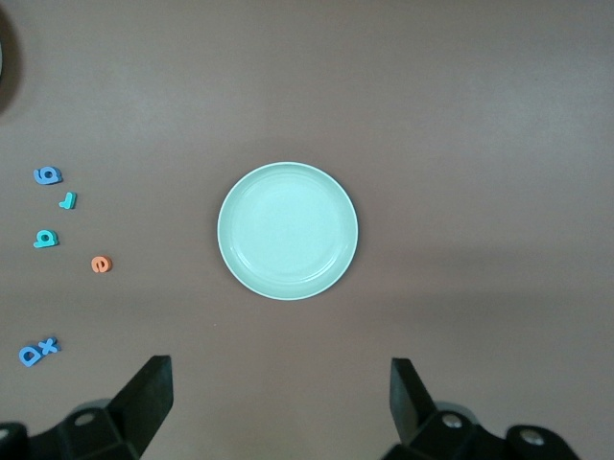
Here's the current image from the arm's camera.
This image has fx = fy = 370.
Looking at this photo, what's the depth of the green plate at (286, 231)? No need to be exact.
Answer: About 55 cm
